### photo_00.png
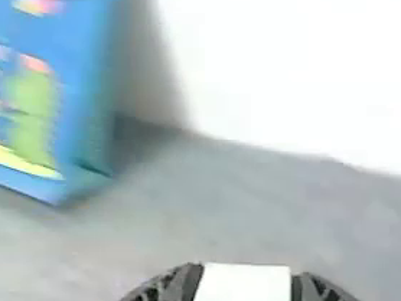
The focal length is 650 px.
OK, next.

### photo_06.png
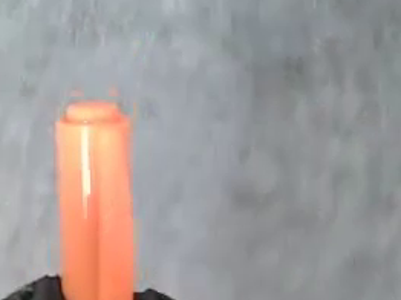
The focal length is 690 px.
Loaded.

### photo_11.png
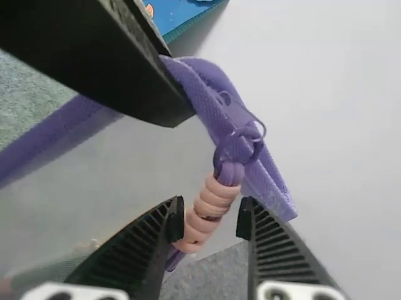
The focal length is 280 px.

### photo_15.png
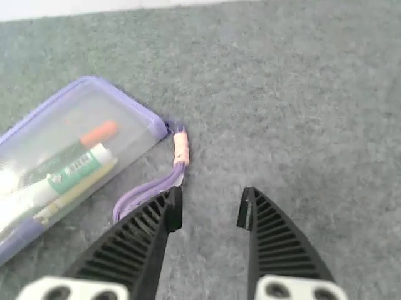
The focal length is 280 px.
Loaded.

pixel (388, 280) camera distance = 23 cm
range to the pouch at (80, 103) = 36 cm
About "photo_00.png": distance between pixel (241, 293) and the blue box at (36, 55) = 60 cm
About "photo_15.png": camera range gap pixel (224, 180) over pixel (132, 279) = 21 cm
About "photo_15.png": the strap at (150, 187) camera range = 29 cm
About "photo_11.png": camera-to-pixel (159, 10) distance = 59 cm
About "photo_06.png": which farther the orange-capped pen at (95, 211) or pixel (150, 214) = pixel (150, 214)
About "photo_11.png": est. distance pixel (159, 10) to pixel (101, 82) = 58 cm
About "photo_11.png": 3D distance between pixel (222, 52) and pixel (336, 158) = 31 cm
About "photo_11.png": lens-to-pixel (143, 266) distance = 9 cm
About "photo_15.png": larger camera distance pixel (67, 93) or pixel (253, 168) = pixel (67, 93)
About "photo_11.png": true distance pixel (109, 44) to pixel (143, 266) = 6 cm
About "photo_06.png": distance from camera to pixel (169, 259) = 22 cm
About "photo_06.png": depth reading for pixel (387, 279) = 23 cm
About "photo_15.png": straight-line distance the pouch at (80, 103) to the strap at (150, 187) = 16 cm
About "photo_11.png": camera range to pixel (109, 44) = 7 cm
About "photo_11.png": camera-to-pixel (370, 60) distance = 43 cm
